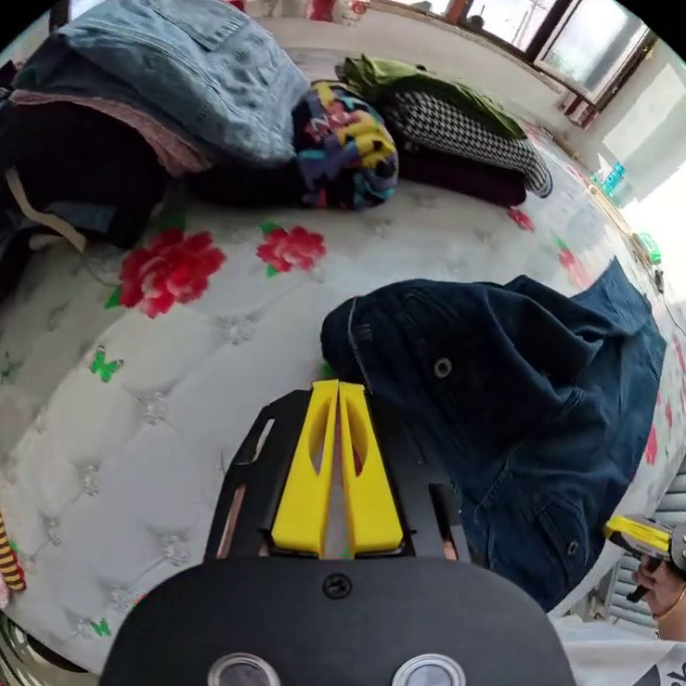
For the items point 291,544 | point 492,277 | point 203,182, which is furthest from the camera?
point 492,277

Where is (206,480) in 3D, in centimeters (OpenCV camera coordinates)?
(-11.9, 11.4, 18.6)

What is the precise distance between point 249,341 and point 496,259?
36.1 cm

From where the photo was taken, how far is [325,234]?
1.008 feet

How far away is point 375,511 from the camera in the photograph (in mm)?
61

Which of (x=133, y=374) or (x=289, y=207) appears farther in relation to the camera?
(x=289, y=207)

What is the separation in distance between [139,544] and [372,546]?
25.6cm

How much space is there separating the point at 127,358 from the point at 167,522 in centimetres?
16.6

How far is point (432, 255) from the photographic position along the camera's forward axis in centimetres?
32.4

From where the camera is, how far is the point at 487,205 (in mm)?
411

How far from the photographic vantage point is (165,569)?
14.3 centimetres

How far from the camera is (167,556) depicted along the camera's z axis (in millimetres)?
150

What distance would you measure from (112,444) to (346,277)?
0.983 feet

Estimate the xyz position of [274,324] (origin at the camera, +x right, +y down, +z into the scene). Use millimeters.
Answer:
(-67, -19, 252)

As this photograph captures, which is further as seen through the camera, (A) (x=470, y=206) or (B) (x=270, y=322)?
(A) (x=470, y=206)

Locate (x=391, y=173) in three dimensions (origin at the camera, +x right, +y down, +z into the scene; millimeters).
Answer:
(54, -196, 267)

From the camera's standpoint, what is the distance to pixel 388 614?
0.033 meters

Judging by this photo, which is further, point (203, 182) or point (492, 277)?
point (492, 277)

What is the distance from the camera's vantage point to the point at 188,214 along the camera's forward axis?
0.294 meters

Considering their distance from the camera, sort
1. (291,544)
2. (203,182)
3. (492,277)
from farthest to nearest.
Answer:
(492,277), (203,182), (291,544)

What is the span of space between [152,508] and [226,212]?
1.128 ft

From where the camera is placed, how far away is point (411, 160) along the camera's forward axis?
35.5 centimetres

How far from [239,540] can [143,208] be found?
0.374 meters
